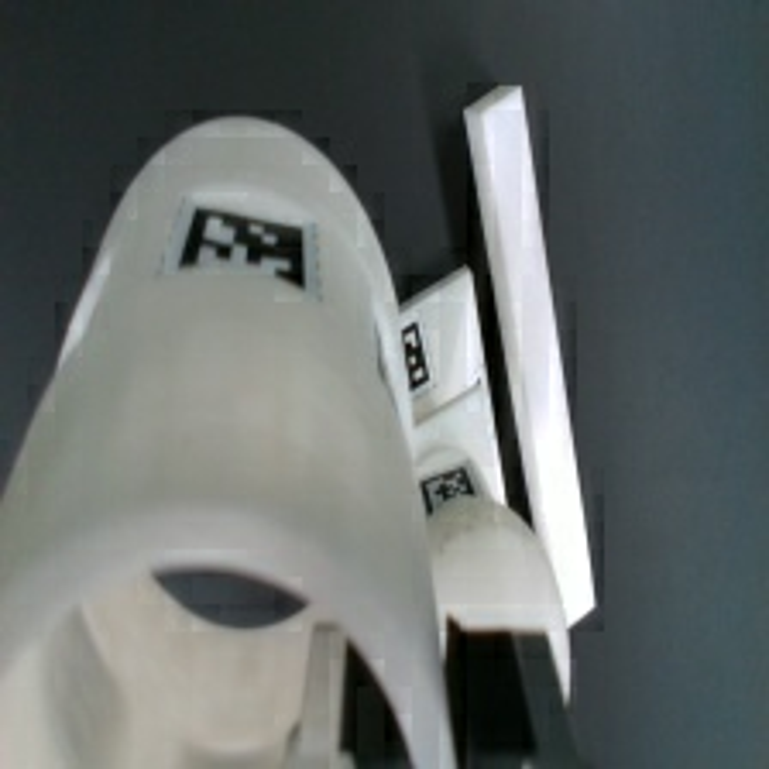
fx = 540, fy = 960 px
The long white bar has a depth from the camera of 255 millimeters.
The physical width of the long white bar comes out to 26 millimeters.
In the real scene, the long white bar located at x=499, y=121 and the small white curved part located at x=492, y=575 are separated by 132 millimeters, point to point.
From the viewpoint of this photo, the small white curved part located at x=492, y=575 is 174 millimeters away.
